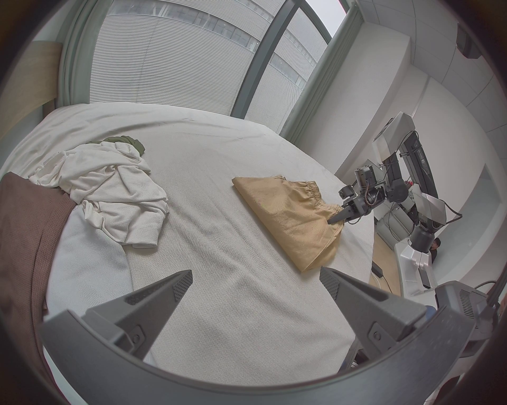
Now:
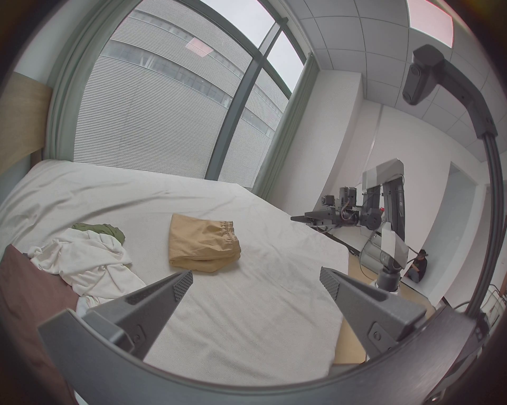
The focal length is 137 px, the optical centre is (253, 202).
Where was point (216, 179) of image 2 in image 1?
[242, 118]
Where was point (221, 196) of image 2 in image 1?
[249, 131]
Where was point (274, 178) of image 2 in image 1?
[304, 125]
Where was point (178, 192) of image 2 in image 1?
[203, 120]
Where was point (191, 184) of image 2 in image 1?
[217, 117]
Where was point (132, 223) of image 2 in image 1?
[154, 139]
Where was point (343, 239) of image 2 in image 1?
hidden
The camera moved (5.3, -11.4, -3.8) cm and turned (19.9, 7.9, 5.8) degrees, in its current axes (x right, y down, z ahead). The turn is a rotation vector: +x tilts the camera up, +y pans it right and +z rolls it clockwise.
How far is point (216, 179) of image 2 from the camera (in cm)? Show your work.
Match in image 1: (242, 118)
Lens distortion: too large to triangulate
Depth: about 152.2 cm
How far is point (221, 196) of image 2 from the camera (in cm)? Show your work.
Match in image 1: (249, 131)
Lens distortion: too large to triangulate
Depth: about 103.5 cm
